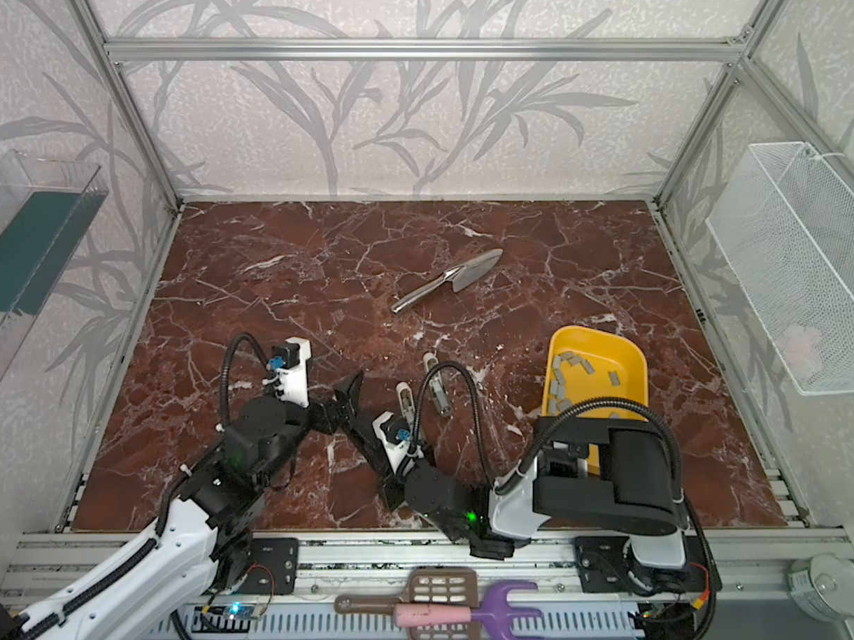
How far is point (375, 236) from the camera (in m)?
1.173
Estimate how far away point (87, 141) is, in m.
0.951
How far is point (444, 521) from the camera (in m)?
0.675
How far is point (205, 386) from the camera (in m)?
0.939
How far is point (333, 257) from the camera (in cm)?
113.1
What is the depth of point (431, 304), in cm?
105.3
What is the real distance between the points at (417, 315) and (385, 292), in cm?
8.7
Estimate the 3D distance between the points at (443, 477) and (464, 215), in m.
0.668
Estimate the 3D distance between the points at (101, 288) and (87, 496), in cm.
37.2
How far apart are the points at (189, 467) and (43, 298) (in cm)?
28.8
